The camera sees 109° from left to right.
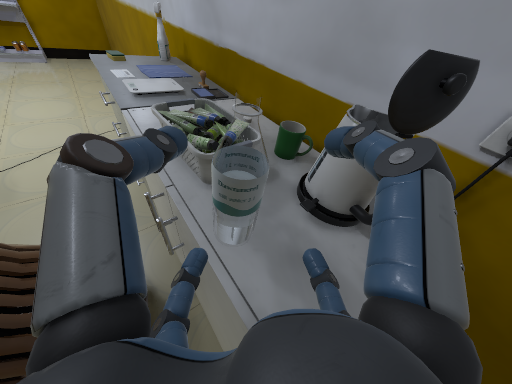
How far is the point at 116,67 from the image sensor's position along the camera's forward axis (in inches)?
37.71

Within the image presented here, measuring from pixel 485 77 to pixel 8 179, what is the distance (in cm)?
241.0

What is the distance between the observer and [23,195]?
1240mm

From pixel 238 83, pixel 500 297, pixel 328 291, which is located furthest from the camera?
pixel 238 83

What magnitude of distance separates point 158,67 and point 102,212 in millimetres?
1341

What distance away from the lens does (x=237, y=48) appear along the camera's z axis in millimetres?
806

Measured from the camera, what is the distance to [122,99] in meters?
0.71

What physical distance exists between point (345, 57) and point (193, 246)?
2.039 ft

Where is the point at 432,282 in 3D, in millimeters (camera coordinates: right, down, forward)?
(43, 22, 45)

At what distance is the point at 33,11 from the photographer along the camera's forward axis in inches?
110.33

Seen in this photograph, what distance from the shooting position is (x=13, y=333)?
1.564 ft

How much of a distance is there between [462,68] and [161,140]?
367 mm

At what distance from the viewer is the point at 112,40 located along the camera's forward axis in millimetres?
3121

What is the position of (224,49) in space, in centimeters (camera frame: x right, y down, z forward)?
(-15.2, -68.7, 87.8)

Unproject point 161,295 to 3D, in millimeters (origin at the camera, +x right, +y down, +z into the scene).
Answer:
(-495, 542, 954)

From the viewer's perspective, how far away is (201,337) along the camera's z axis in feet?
2.82

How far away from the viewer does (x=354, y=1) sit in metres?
0.44

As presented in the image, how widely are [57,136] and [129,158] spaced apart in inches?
99.00

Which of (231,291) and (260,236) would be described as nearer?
(231,291)

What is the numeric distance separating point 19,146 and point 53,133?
0.882 ft

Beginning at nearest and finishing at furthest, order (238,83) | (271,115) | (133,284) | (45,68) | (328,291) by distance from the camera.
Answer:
(133,284) < (328,291) < (271,115) < (238,83) < (45,68)

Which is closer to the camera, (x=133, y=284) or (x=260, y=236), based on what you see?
(x=133, y=284)

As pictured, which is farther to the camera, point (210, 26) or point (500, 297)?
point (210, 26)
